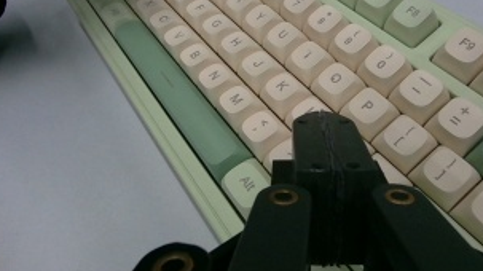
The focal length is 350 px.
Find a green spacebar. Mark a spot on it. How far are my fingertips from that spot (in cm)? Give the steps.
Where the fingertips would meet: at (316, 138), depth: about 11.2 cm
Green spacebar: at (215, 144), depth: about 14.5 cm
Ahead = object depth - fingertip depth = 14.5 - 11.2 = 3.3 cm
Right of the fingertips: about -4.0 cm
Down from the fingertips: about 0.5 cm
Straight-line distance = sqrt(ahead^2 + right^2 + down^2) = sqrt(3.3^2 + (-4.0)^2 + 0.5^2) = 5.2 cm
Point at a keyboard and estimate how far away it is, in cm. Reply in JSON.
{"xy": [260, 32], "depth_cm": 17.4}
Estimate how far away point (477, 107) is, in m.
0.127
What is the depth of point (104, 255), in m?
0.155
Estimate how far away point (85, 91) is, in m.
0.213
